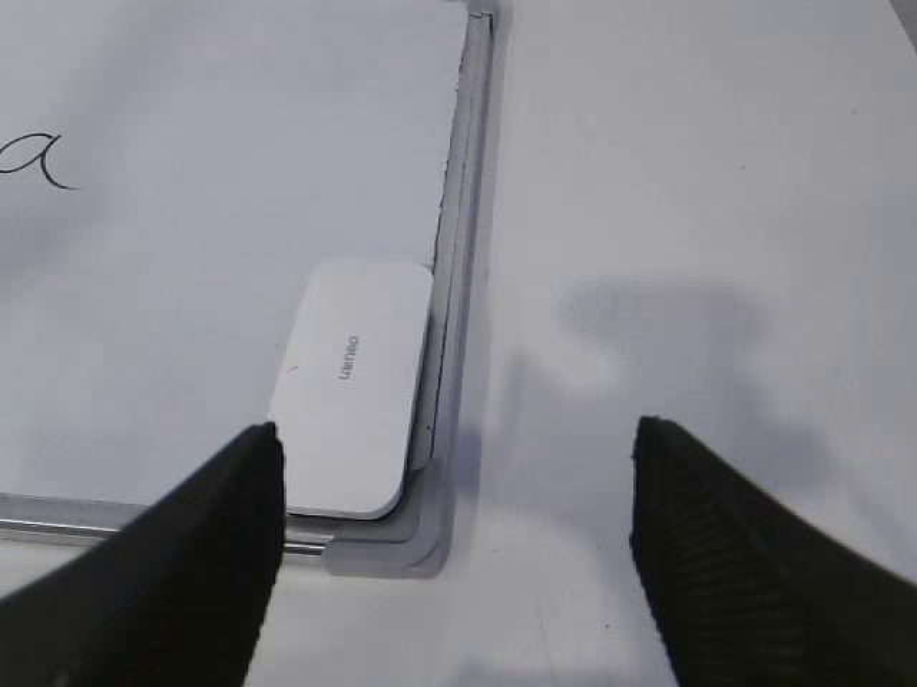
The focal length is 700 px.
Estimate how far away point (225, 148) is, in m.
0.448
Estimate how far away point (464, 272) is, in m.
0.387
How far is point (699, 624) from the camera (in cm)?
9.3
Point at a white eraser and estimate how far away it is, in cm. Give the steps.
Location: (346, 392)
Edges: (277, 376), (415, 397)
Apparent size = √((415 − 277)² + (397 − 376)²) = 140 px
True size ≈ 6.0 cm
Depth = focal length × true size / apparent size = 700 × 6.0 / 140 = 30.0 cm
